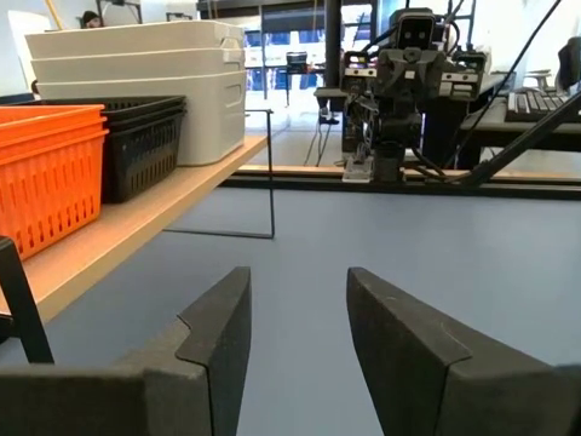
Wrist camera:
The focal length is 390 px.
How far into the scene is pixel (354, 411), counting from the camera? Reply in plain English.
That's 299 mm.
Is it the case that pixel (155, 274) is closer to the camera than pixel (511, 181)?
Yes.
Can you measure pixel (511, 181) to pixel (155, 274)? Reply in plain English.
roughly 670 mm
